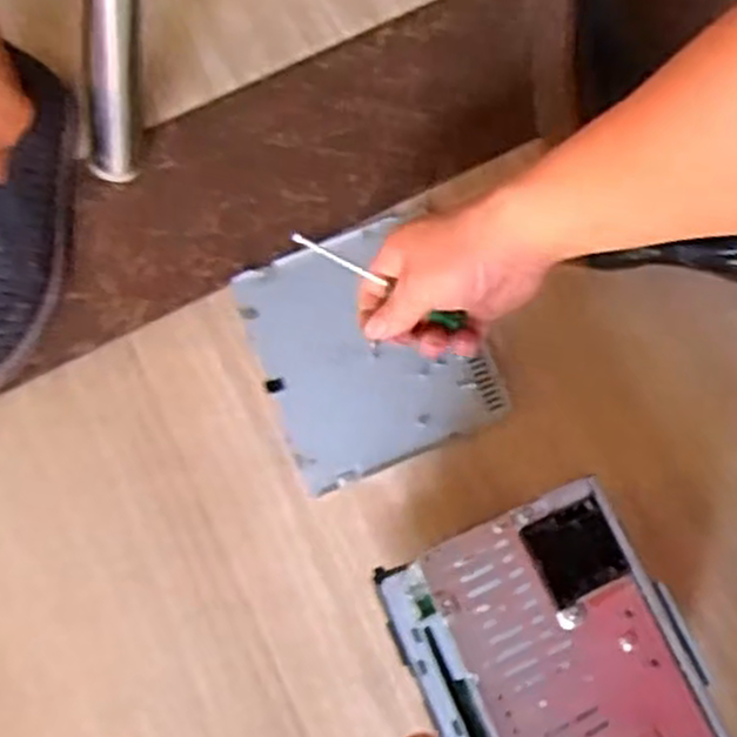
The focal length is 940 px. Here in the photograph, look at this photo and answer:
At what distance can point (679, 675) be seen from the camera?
1.413 ft

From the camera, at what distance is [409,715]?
2.007ft

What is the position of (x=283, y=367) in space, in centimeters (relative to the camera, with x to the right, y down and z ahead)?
(-5.9, 0.0, 69.2)

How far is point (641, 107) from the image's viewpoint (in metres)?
0.419

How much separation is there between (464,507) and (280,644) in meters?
0.154

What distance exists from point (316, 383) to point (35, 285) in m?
0.213

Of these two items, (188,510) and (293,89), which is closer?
(188,510)

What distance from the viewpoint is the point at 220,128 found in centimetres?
75.6

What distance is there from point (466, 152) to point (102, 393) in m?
0.327

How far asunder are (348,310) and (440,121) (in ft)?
0.570

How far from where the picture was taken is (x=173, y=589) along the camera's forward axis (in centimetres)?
65.7

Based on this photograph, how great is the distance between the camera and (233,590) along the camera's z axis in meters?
0.655

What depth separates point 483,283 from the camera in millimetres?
533

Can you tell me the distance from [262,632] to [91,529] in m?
0.138

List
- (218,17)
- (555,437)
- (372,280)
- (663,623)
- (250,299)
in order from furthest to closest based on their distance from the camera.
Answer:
(218,17) → (250,299) → (555,437) → (372,280) → (663,623)

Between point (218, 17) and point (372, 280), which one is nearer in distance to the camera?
point (372, 280)

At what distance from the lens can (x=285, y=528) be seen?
0.661 m

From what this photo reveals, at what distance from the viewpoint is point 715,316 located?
664 mm

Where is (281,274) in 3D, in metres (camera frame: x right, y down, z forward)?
(-0.063, -0.070, 0.713)

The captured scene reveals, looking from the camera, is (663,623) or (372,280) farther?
(372,280)

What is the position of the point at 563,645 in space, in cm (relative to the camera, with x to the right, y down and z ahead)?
(9.3, 13.2, 43.5)

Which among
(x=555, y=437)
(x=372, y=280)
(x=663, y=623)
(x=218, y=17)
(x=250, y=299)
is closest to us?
(x=663, y=623)

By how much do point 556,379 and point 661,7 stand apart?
12.78 inches
